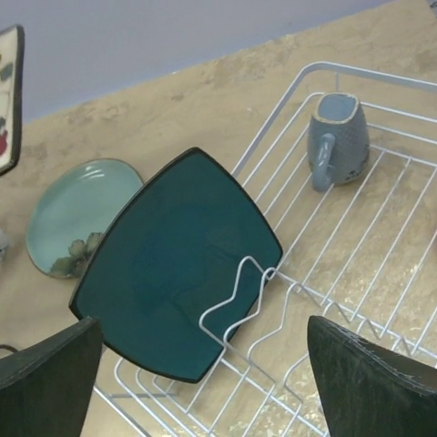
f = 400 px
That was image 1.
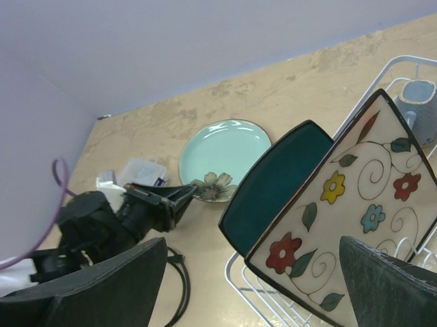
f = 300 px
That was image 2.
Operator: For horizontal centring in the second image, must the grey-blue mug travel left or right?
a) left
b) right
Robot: a
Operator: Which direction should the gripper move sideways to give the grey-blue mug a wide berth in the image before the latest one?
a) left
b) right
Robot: a
